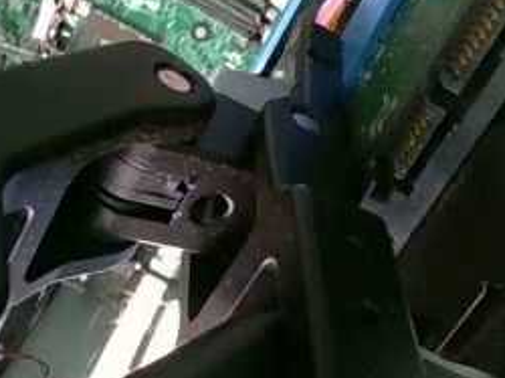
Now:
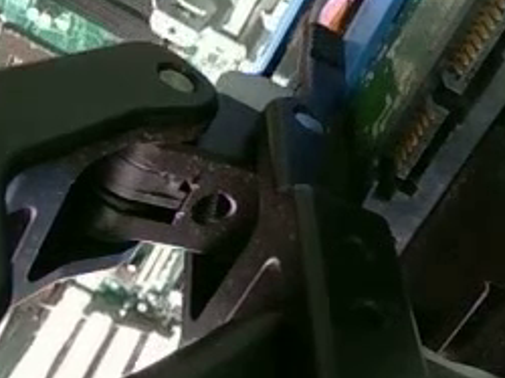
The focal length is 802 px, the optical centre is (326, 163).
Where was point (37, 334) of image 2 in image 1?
[118, 321]
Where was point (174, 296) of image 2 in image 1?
hidden
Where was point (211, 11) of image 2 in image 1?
out of view
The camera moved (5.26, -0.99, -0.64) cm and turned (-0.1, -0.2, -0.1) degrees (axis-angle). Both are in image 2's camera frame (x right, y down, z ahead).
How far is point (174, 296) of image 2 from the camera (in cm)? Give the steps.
In image 1: hidden, so can't triangulate
Depth by eye ≈ 51.3 cm
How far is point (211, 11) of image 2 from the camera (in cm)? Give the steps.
In image 1: out of view, so can't triangulate
Depth by eye ≈ 29.8 cm
